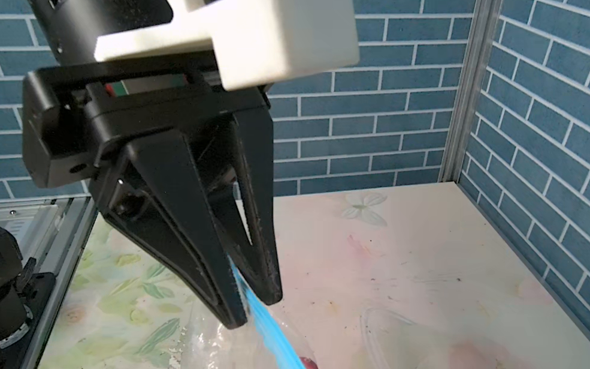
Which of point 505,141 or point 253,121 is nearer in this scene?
point 253,121

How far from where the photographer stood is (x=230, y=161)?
17.3cm

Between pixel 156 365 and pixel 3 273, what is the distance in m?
0.195

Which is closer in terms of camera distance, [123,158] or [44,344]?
[123,158]

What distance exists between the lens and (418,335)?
52.1cm

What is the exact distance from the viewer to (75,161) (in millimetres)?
145

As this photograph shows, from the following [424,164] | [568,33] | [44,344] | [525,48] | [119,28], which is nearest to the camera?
[119,28]

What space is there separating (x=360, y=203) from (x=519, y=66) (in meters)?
0.349

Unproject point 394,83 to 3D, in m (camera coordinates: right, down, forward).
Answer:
(0.195, -0.176, 0.792)

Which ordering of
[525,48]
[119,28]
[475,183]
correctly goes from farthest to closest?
[475,183], [525,48], [119,28]

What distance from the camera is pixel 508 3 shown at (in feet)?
2.313

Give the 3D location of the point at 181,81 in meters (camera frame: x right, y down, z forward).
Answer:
(-0.041, -0.034, 0.159)

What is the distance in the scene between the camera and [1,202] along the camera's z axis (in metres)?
0.778

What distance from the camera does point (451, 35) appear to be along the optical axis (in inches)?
30.09

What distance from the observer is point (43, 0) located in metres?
0.167

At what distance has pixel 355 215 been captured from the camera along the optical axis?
29.72 inches

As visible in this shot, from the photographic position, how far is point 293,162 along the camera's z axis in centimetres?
83.9

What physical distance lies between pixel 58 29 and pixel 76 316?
49.8 centimetres

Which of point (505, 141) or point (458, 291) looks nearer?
point (458, 291)

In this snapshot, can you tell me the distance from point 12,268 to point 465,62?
0.781m

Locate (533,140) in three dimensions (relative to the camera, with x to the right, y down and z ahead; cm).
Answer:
(39.5, -6.6, 65.2)

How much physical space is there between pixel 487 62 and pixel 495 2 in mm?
94

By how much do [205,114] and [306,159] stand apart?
68.6cm
